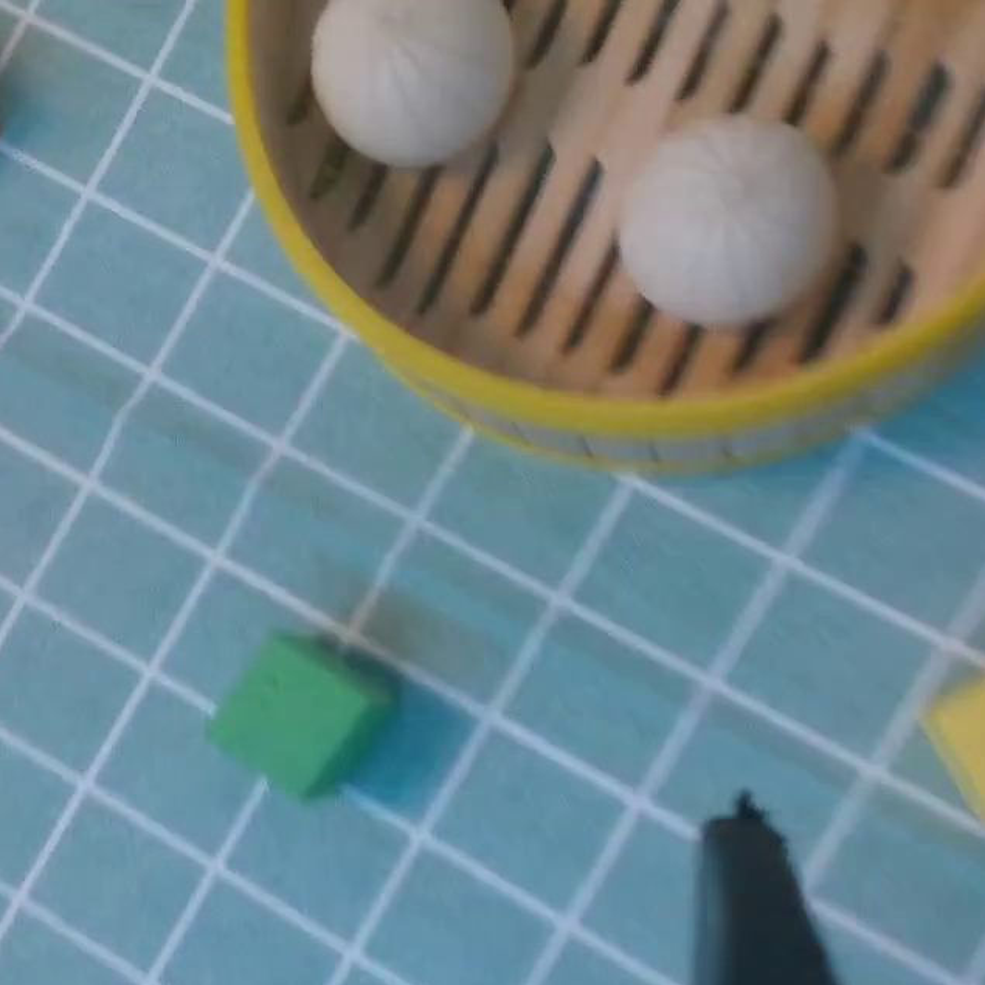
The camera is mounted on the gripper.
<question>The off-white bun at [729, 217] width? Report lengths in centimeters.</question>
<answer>about 5.1 centimeters</answer>
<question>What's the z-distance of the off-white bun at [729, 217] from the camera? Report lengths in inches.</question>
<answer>about 12.7 inches</answer>
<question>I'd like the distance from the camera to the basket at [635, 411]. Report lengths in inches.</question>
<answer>about 12.9 inches</answer>
